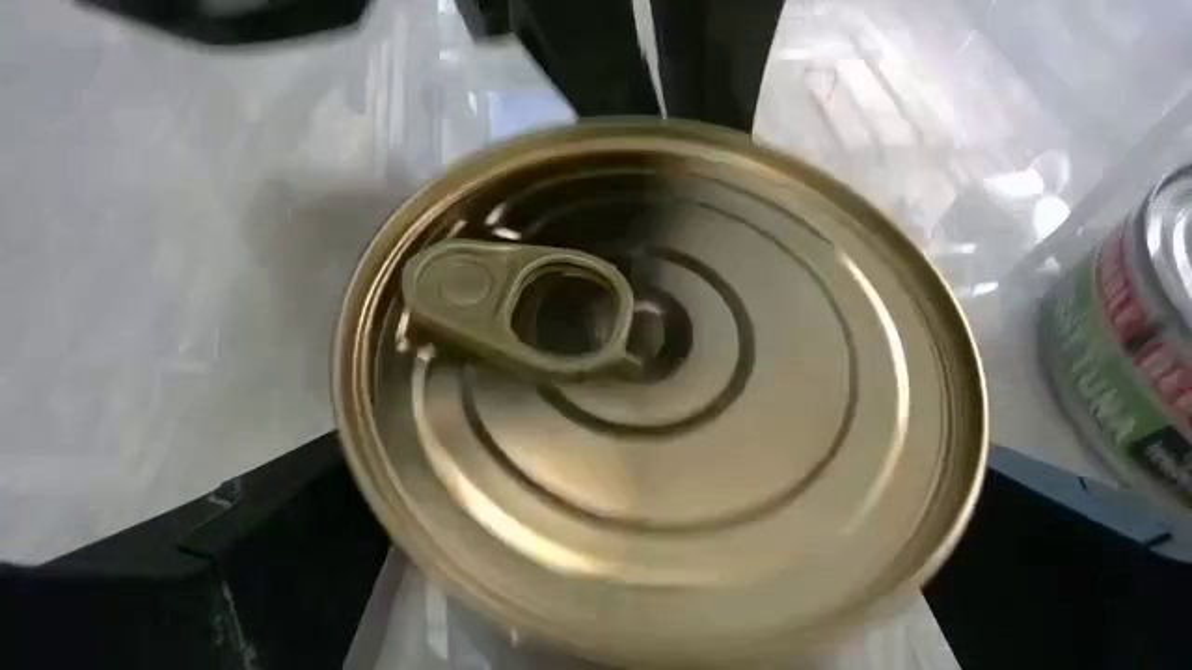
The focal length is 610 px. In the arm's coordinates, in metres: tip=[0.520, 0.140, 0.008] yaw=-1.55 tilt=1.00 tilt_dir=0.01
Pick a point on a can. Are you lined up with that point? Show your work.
Can: pixel (652, 375)
Going straight down, the gripper lands at: (649, 436)
Offset right in the picture ≈ -0.003 m
Offset up in the picture ≈ -0.004 m
Picture right, in the arm's axes = (cos(yaw), sin(yaw)) = (cos(-1.55), sin(-1.55)) = (0.021, -1.000)
Picture up, in the arm's axes = (-sin(yaw), cos(yaw)) = (1.000, 0.021)
Move = offset right × picture right + offset up × picture up = -0.003 × (0.021, -1.000) + (-0.004) × (1.000, 0.021) = (-0.004, 0.003) m
Target = tip + move = (0.520, 0.140) + (-0.004, 0.003) = (0.516, 0.143) m
Length of the move = √((-0.004)² + 0.003²) = 0.005 m
Lined up (within 0.02 m)? 0.005 < 0.02, so yes
